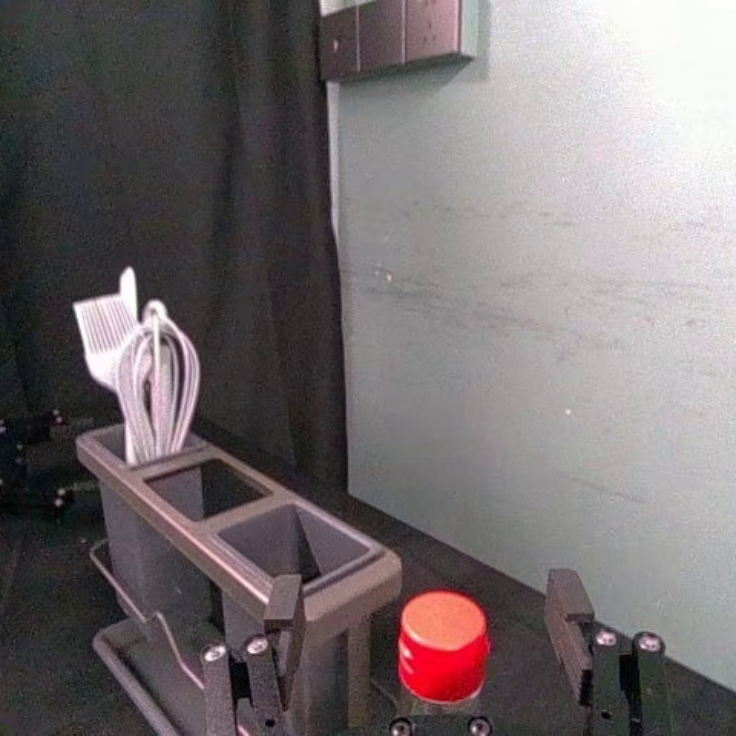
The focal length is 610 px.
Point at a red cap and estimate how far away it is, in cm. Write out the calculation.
Location: (443, 644)
Edges: (399, 647), (488, 647)
Apparent size = 488 - 399 = 89 px
Real size ≈ 2.9 cm
Distance from the camera = focal length * real size / apparent size = 610 * 2.9 / 89 = 19.9 cm
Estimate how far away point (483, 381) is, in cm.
84.0
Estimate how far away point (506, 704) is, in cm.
37.9
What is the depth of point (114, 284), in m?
0.864
